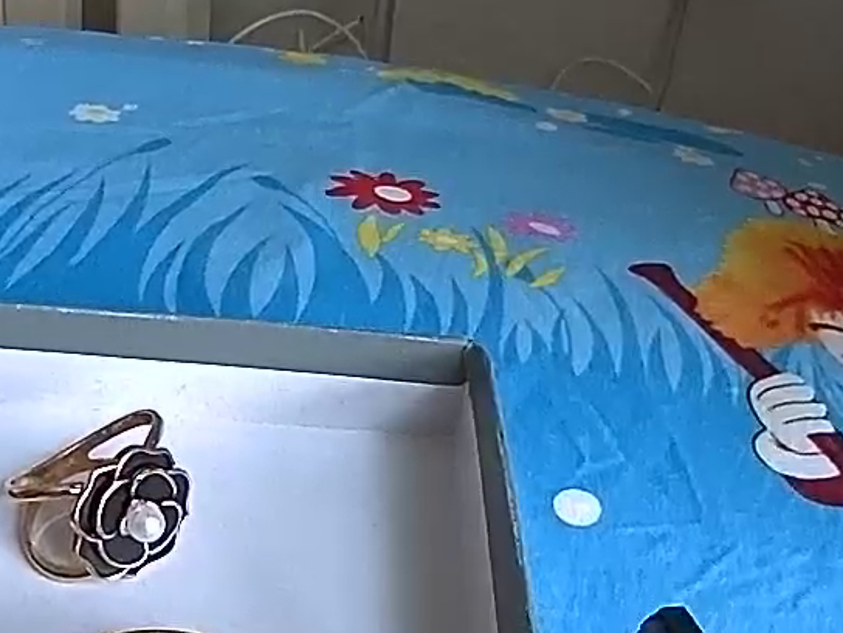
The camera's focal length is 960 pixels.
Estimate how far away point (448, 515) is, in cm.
22.5
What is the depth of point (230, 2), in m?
0.804
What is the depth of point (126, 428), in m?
0.224
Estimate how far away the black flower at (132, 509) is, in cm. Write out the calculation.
Physical span ~ 2.9 cm
Opposite edges: (76, 550), (183, 473)
Span in the image = sqrt((183 - 76)**2 + (550 - 473)**2) = 132 px
Depth = focal length * physical span / span in the image = 960 * 2.9 / 132 = 21.1 cm
